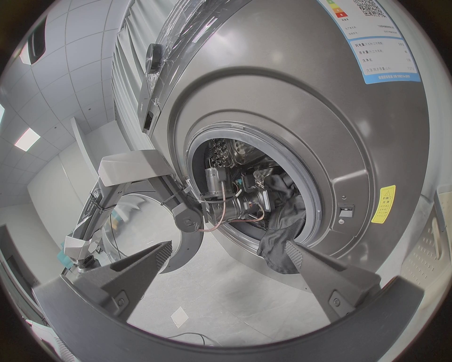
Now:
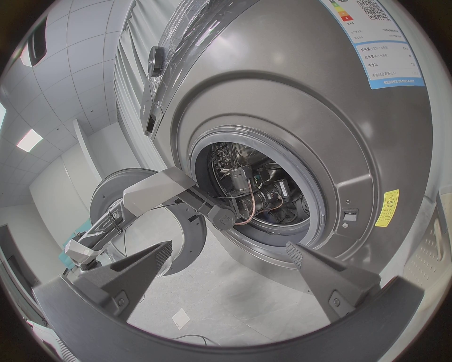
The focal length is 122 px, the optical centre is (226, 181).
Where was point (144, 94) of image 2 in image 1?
[142, 91]
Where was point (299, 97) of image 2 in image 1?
[295, 93]
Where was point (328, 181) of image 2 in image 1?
[323, 177]
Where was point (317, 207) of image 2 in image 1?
[313, 203]
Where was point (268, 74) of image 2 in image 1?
[264, 70]
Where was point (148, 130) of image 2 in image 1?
[146, 127]
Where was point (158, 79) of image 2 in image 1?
[155, 76]
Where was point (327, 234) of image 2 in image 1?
[323, 230]
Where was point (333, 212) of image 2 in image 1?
[329, 208]
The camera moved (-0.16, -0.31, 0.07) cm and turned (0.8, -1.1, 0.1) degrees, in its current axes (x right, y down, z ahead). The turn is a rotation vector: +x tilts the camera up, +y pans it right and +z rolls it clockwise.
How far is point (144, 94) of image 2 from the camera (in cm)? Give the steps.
Same point in image 1: (142, 91)
Lens distortion: too large to triangulate
Depth by eye ≈ 25.3 cm
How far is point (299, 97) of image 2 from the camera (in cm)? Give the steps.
Same point in image 1: (295, 93)
Lens distortion: too large to triangulate
Depth by eye ≈ 8.9 cm
